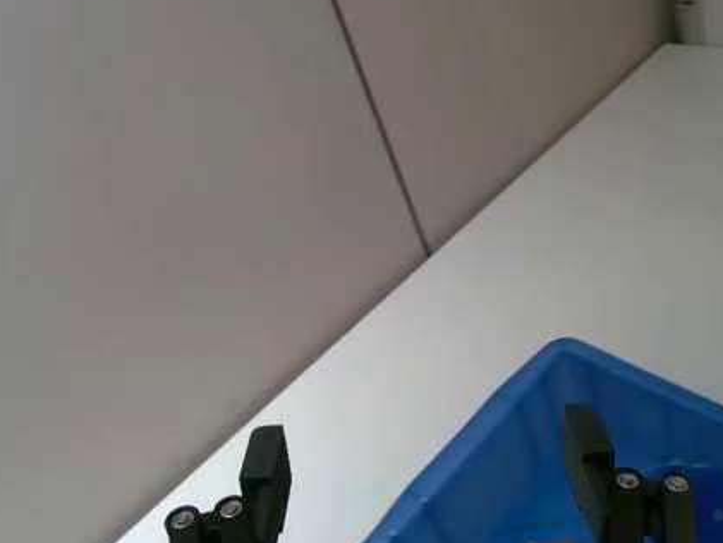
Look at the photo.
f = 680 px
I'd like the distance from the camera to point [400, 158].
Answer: 55.0 cm.
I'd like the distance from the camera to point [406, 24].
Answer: 51.5 cm.
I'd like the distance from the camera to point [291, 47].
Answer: 45.7 cm.
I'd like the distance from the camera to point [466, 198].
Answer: 61.5 cm.
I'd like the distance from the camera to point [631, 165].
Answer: 59.9 cm.
